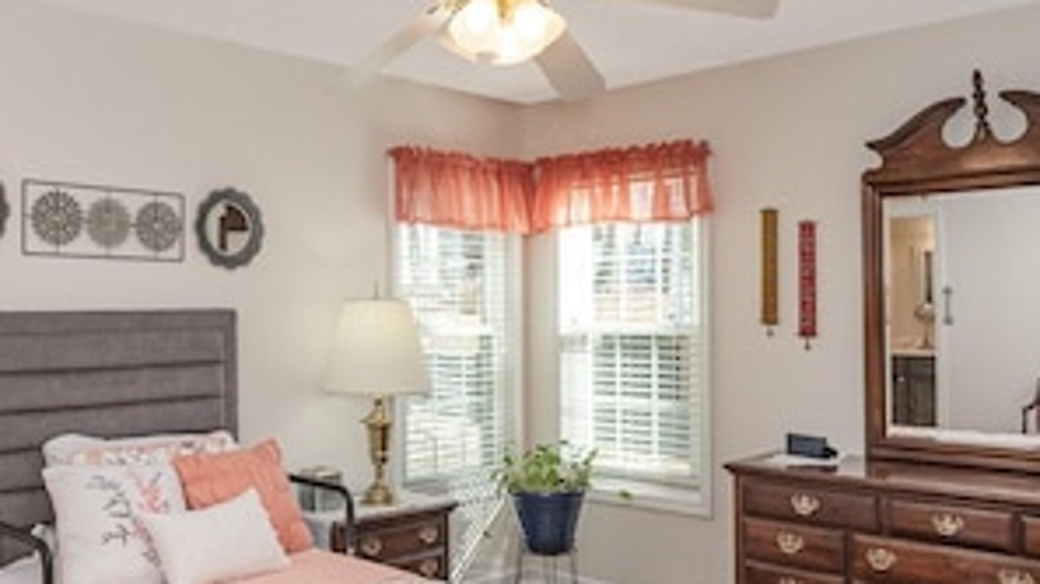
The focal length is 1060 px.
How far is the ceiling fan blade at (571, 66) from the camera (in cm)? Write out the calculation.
Endpoints: (559, 35), (600, 95)
Physical size: about 18.7 cm
Size in pixels = sqrt((600 - 559)^2 + (95 - 35)^2) = 73 px
Distance = focal length * physical size / size in pixels = 1060 * 18.7 / 73 = 271.5 cm
